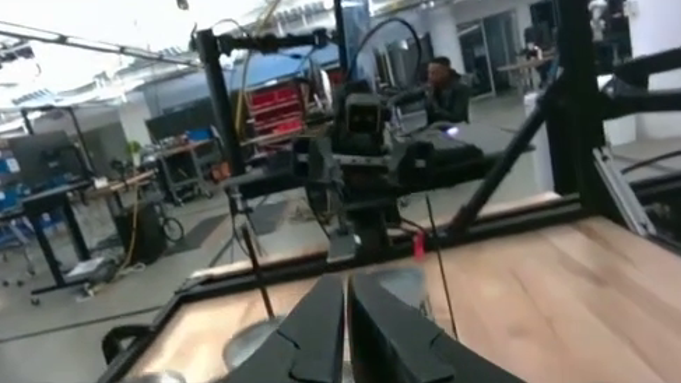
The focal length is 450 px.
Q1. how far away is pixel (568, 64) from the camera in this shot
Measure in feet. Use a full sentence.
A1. As far as I can tell, pixel (568, 64) is 2.3 feet from the camera.

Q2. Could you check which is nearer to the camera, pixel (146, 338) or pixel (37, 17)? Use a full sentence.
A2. Comparing pixel (146, 338) and pixel (37, 17), the smaller distance from the camera belongs to pixel (146, 338).

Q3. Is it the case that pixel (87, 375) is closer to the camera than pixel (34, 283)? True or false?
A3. True

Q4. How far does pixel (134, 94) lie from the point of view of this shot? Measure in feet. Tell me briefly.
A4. Pixel (134, 94) has a depth from the camera of 17.3 feet.

